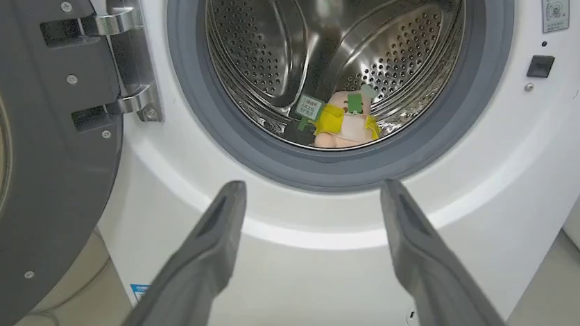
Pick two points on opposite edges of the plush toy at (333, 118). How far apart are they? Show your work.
True span ≈ 9.2 cm
Edge pixels: (313, 121), (369, 114)
Span in pixels = √((369 − 313)² + (121 − 114)²) = 56 px
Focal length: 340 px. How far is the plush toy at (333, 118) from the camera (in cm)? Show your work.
Distance = focal length × true span / span in pixels = 340 × 9.2 / 56 = 55.9 cm
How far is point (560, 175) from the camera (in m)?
0.389
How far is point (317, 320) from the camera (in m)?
0.549
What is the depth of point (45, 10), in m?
0.252
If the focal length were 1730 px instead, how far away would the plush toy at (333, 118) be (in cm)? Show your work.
Distance = focal length × true span / span in pixels = 1730 × 9.2 / 56 = 284.2 cm
